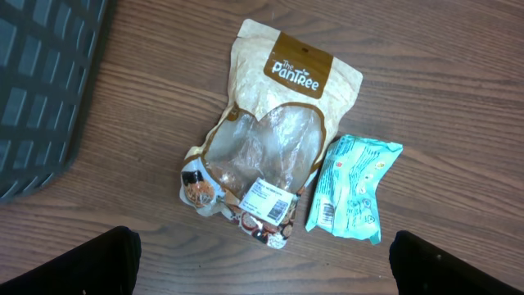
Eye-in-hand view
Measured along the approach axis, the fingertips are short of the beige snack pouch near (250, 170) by 16 cm.
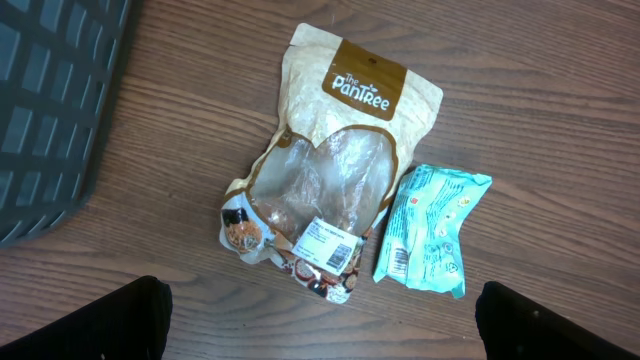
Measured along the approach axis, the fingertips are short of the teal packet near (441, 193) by 18 cm.
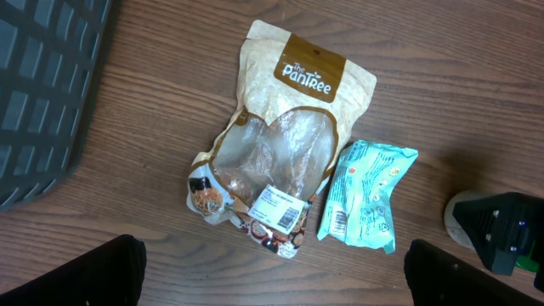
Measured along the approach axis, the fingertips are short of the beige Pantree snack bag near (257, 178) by 17 cm.
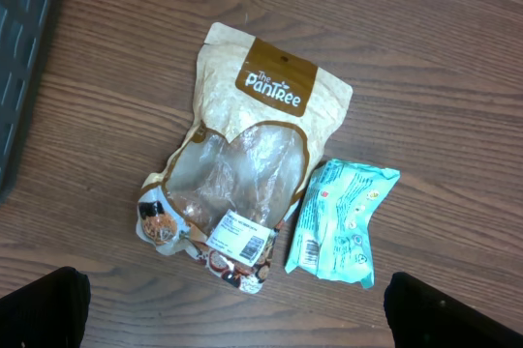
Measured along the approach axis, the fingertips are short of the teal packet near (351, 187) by 18 cm.
